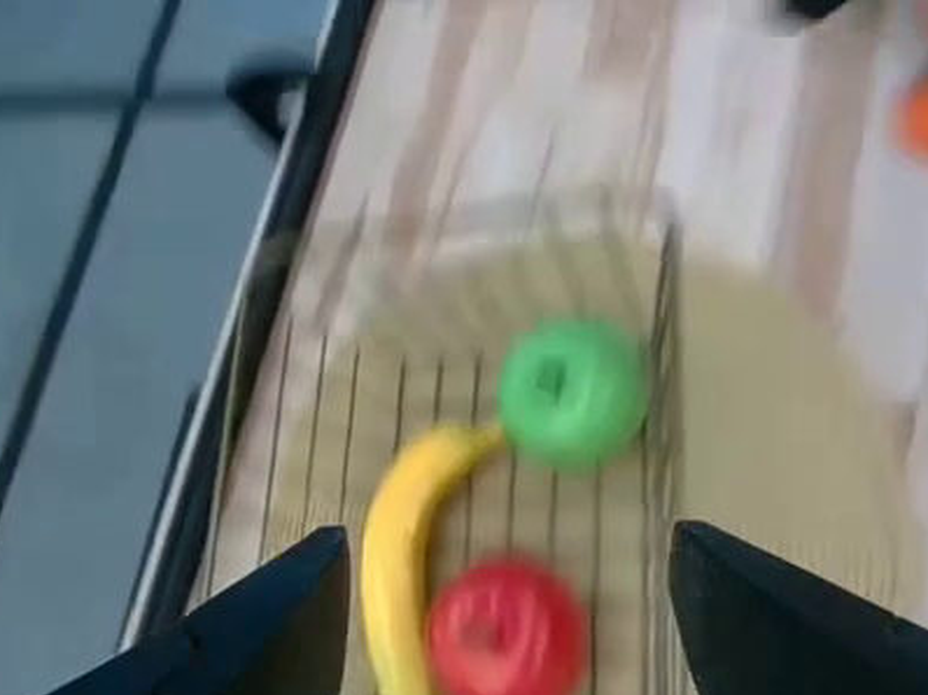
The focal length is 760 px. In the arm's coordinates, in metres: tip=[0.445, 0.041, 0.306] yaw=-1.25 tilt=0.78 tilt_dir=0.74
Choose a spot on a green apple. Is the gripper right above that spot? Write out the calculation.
Green apple: pixel (572, 390)
Where the gripper would land: (692, 656)
Gap right in the image ≈ -0.037 m
Gap up in the image ≈ 0.124 m
Image right, in the arm's axes = (cos(yaw), sin(yaw)) = (cos(-1.25), sin(-1.25)) = (0.315, -0.949)
Image up, in the arm's axes = (-sin(yaw), cos(yaw)) = (0.949, 0.315)
Move = gap right · image right + gap up · image up = -0.037 · (0.315, -0.949) + 0.124 · (0.949, 0.315) = (0.106, 0.074) m
Target = tip + move = (0.445, 0.041) + (0.106, 0.074) = (0.551, 0.115) m
Length of the move = √(0.106² + 0.074²) = 0.129 m
Lined up (within 0.02 m)? 0.129 ≥ 0.02, so no
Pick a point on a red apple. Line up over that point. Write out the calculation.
Red apple: pixel (502, 635)
Where the gripper would land: (692, 656)
Gap right in the image ≈ -0.078 m
Gap up in the image ≈ 0.008 m
Image right, in the arm's axes = (cos(yaw), sin(yaw)) = (cos(-1.25), sin(-1.25)) = (0.315, -0.949)
Image up, in the arm's axes = (-sin(yaw), cos(yaw)) = (0.949, 0.315)
Move = gap right · image right + gap up · image up = -0.078 · (0.315, -0.949) + 0.008 · (0.949, 0.315) = (-0.017, 0.077) m
Target = tip + move = (0.445, 0.041) + (-0.017, 0.077) = (0.428, 0.118) m
Length of the move = √((-0.017)² + 0.077²) = 0.079 m
Lined up to begin with (within 0.02 m)? 0.079 ≥ 0.02, so no
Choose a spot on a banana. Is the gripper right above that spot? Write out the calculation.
Banana: pixel (404, 572)
Where the gripper would land: (692, 656)
Gap right in the image ≈ -0.143 m
Gap up in the image ≈ 0.046 m
Image right, in the arm's axes = (cos(yaw), sin(yaw)) = (cos(-1.25), sin(-1.25)) = (0.315, -0.949)
Image up, in the arm's axes = (-sin(yaw), cos(yaw)) = (0.949, 0.315)
Move = gap right · image right + gap up · image up = -0.143 · (0.315, -0.949) + 0.046 · (0.949, 0.315) = (-0.001, 0.150) m
Target = tip + move = (0.445, 0.041) + (-0.001, 0.150) = (0.444, 0.191) m
Length of the move = √((-0.001)² + 0.150²) = 0.150 m
Lined up (within 0.02 m)? 0.150 ≥ 0.02, so no
